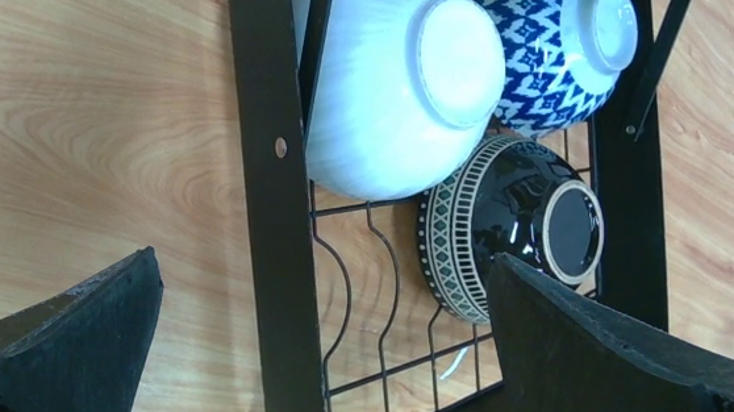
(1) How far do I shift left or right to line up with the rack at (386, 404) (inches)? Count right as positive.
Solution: 1.3
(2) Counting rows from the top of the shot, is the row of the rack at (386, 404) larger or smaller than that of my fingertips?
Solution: larger
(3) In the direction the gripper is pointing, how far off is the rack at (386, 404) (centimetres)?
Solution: 2.7
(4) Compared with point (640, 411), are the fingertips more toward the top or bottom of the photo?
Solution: top
